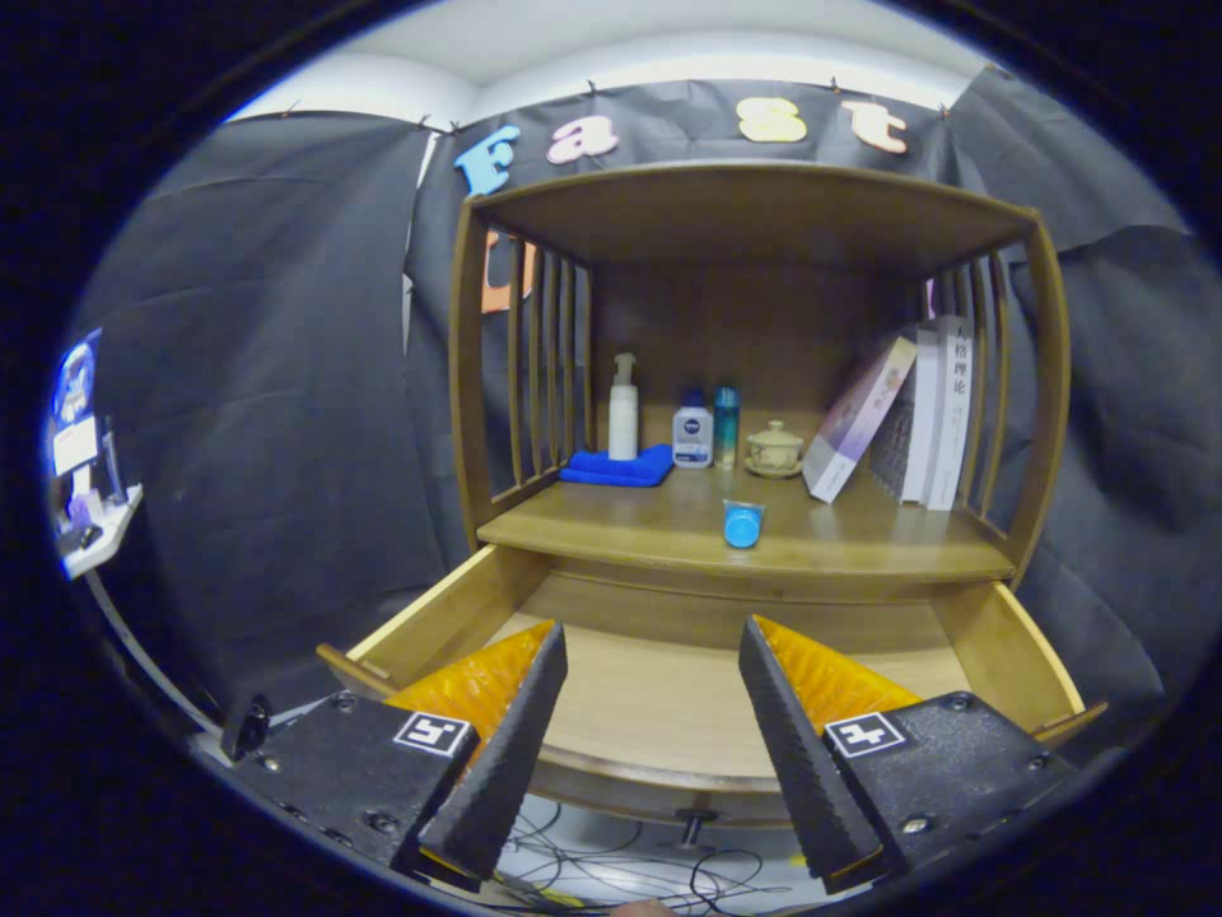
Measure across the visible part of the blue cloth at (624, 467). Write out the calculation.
Actual size ≈ 16.3 cm
Opposite edges: (560, 474), (673, 463)
Size in the image = √((673 − 560)² + (474 − 463)²) = 114 px
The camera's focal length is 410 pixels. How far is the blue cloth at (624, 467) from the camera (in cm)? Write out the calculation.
Depth = focal length × actual size / size in the image = 410 × 16.3 / 114 = 58.6 cm
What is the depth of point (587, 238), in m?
0.456
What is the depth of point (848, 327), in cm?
56.1
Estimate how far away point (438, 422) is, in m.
1.053
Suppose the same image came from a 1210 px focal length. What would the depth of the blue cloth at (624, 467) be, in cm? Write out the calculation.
Depth = focal length × actual size / size in the image = 1210 × 16.3 / 114 = 173.0 cm
